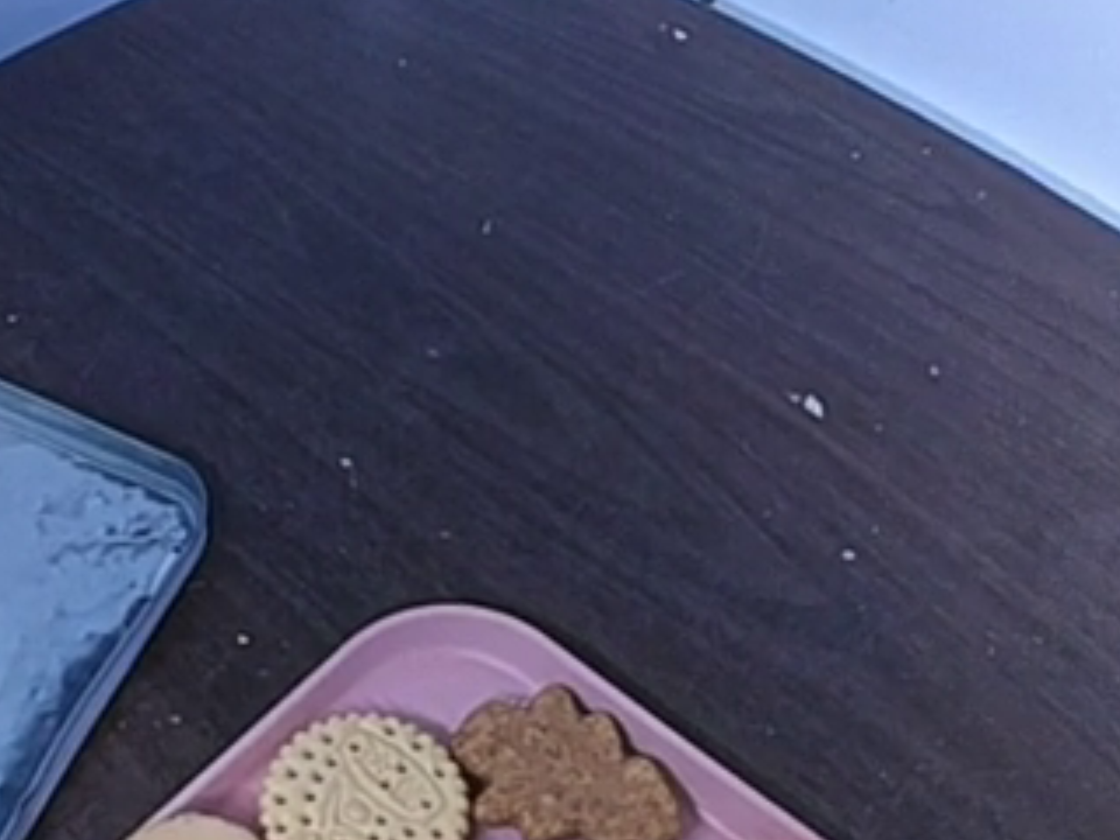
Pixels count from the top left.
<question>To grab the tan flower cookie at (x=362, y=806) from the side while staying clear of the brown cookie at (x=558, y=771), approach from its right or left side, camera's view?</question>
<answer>Left</answer>
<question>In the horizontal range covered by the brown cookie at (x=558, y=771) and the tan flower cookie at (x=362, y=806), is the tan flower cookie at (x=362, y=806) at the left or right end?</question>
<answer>Left</answer>
